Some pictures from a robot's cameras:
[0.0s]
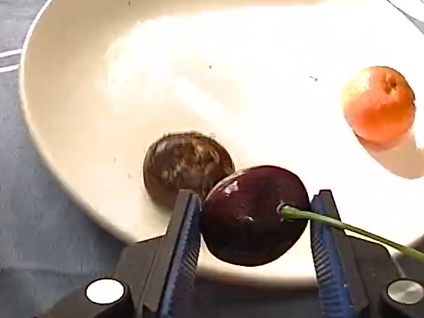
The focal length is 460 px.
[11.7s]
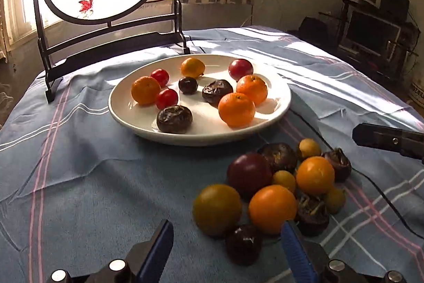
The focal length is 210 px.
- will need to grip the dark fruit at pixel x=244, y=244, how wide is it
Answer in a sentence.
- To fit around the dark fruit at pixel x=244, y=244, the fingers should spread 29 mm.
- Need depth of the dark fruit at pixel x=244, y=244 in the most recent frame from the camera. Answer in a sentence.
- The dark fruit at pixel x=244, y=244 in the most recent frame lies at roughly 139 mm from the camera.
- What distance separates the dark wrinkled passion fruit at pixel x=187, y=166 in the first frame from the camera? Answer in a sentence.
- Seen from the camera, the dark wrinkled passion fruit at pixel x=187, y=166 in the first frame lies at a depth of 203 mm.
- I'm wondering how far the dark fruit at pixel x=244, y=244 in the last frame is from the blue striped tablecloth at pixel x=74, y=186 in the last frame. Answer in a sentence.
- The blue striped tablecloth at pixel x=74, y=186 in the last frame and the dark fruit at pixel x=244, y=244 in the last frame are 187 mm apart.
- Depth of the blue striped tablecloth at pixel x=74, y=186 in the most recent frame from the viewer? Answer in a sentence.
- The range from the camera to the blue striped tablecloth at pixel x=74, y=186 in the most recent frame is 187 mm.
